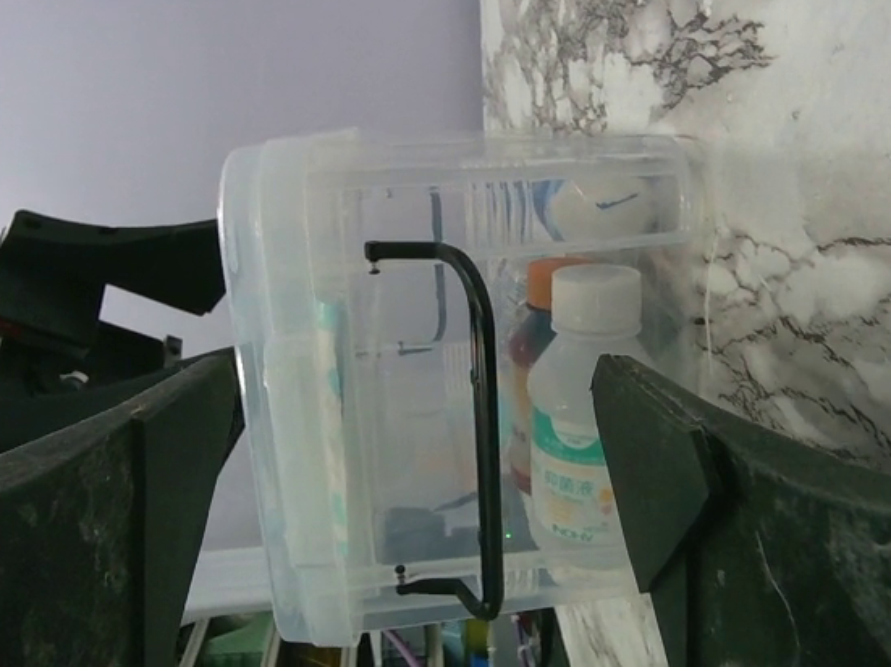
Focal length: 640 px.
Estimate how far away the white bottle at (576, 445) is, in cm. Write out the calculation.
Actual span ~ 9.7 cm
Endpoints: (561, 547), (604, 265)
Span in pixels = sqrt((604 - 561)**2 + (547 - 265)**2) = 285 px
Distance = focal length * actual span / span in pixels = 640 * 9.7 / 285 = 21.8 cm
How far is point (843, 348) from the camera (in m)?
0.127
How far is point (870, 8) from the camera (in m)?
0.113
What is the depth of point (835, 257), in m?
0.128
